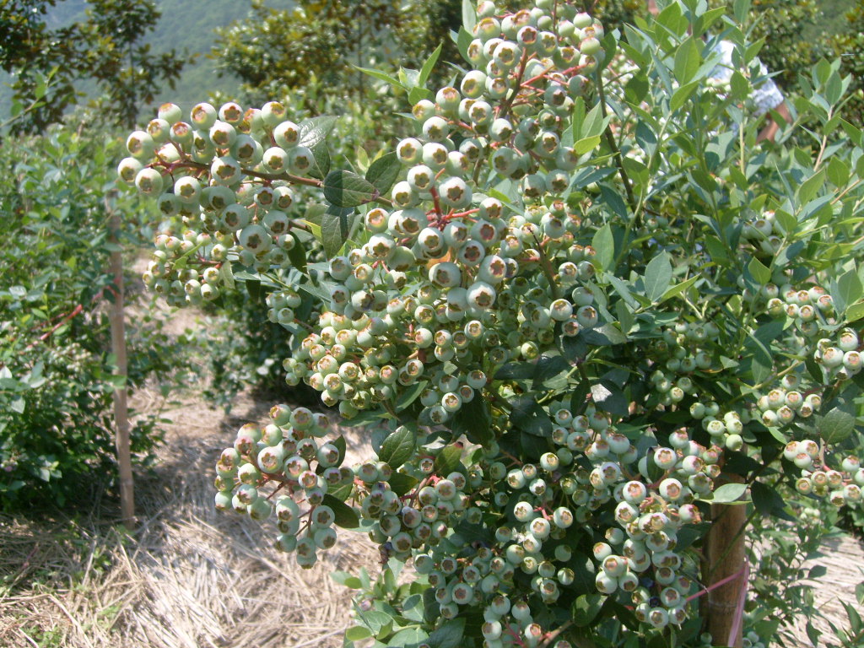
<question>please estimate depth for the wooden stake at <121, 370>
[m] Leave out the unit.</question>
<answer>2.75</answer>
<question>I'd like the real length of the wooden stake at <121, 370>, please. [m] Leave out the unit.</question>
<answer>0.90</answer>
